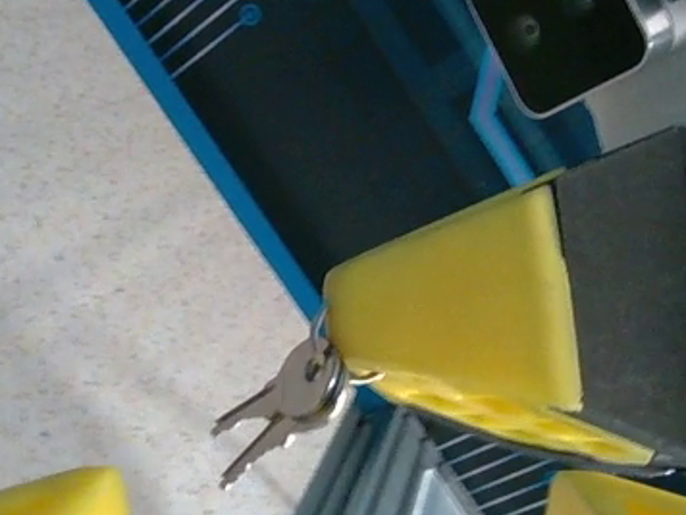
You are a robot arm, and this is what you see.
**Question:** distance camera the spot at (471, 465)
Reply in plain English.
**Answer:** The distance between the lens and the spot at (471, 465) is 71.7 cm.

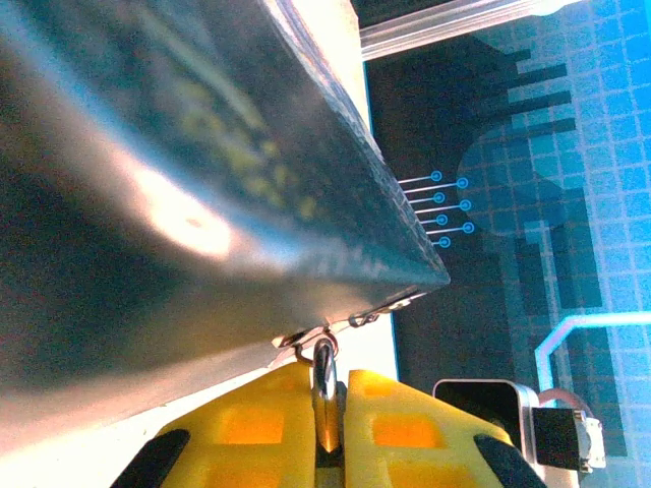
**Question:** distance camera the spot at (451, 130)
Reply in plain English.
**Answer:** The distance between the lens and the spot at (451, 130) is 65.1 cm.

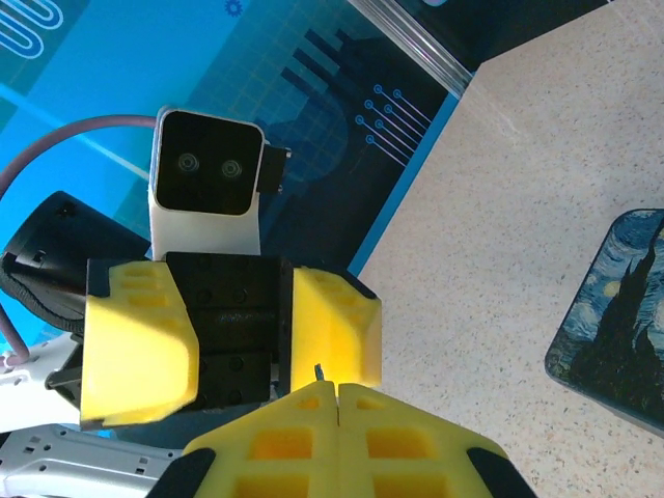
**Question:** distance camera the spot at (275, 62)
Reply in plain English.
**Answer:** The distance between the lens and the spot at (275, 62) is 74.2 cm.

